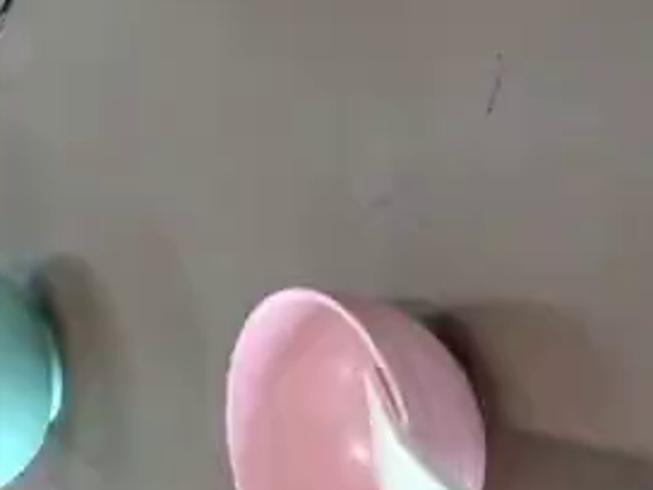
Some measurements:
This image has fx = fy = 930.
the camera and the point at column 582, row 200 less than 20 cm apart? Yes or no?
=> No
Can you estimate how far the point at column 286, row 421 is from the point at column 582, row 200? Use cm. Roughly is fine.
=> 16 cm
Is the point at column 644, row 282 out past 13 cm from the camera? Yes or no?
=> Yes
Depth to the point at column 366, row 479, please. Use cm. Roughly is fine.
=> 37 cm
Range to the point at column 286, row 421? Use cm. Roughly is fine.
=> 38 cm
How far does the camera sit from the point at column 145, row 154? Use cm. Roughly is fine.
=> 56 cm
